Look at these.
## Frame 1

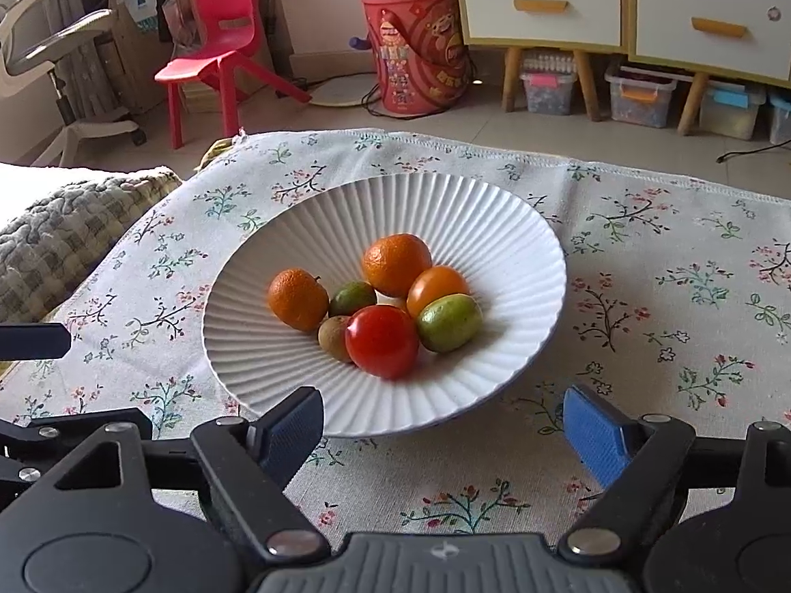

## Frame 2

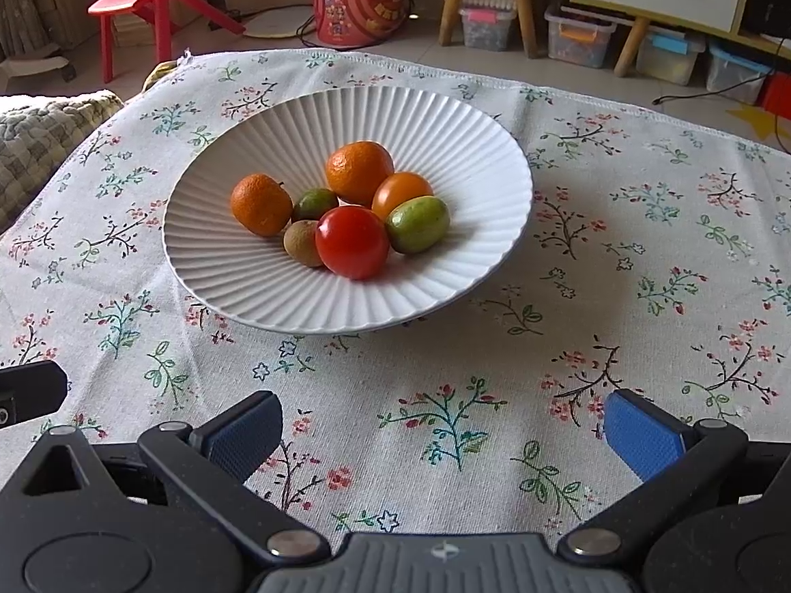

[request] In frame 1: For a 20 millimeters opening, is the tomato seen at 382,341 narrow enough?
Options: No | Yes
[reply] No
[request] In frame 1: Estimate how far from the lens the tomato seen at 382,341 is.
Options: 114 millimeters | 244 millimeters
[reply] 244 millimeters
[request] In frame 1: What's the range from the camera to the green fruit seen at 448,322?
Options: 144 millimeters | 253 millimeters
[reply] 253 millimeters
